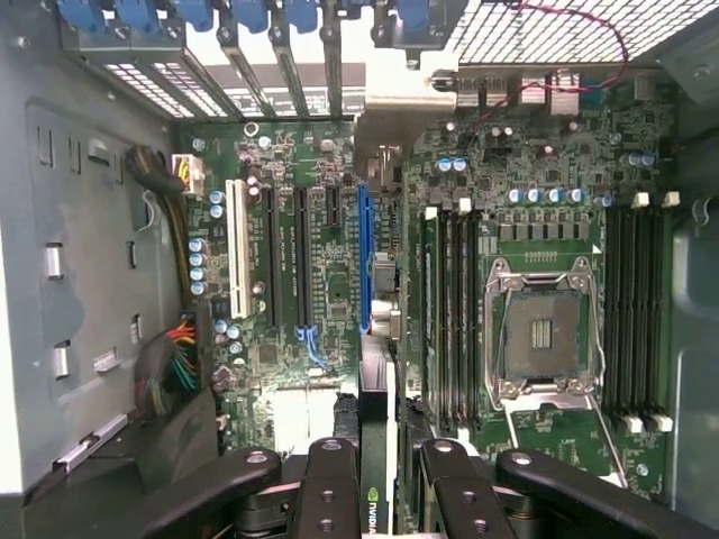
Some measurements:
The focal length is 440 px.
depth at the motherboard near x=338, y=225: 282 mm.
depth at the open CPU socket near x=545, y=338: 297 mm.
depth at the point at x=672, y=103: 288 mm.
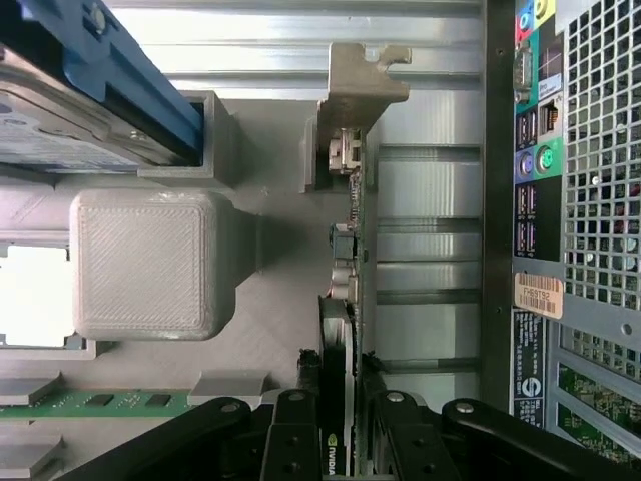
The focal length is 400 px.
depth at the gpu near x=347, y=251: 149 mm.
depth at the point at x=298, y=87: 217 mm.
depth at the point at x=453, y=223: 222 mm.
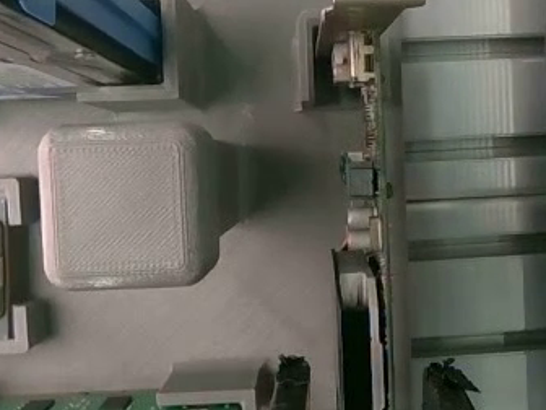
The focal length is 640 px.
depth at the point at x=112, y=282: 114 mm.
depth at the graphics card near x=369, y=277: 177 mm.
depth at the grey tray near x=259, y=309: 256 mm.
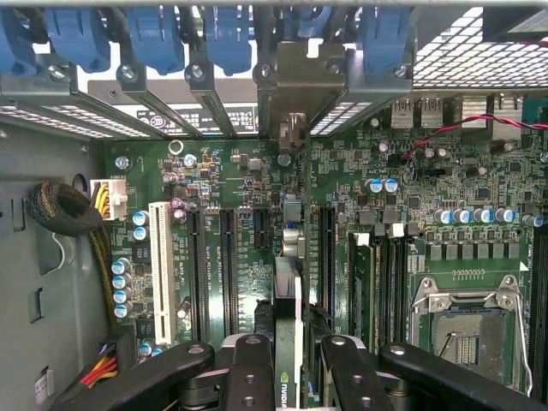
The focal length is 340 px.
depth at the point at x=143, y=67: 98 mm.
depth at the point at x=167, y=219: 203 mm.
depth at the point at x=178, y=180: 210 mm.
